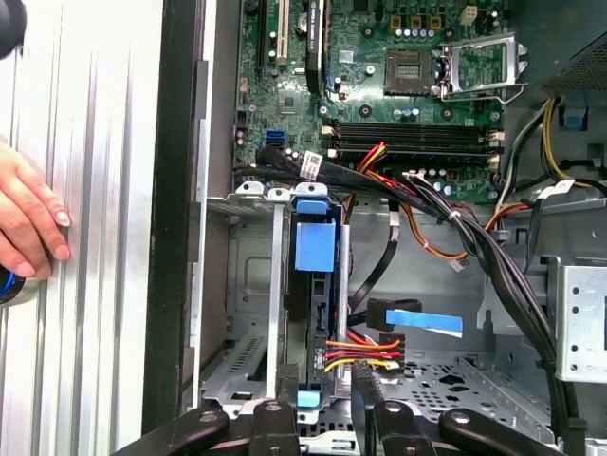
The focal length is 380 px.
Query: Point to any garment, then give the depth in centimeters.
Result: can't see any garment
Query: Check whether the spot at (18, 231) lies at a greater depth than the blue tag at (422, 322).
Result: yes
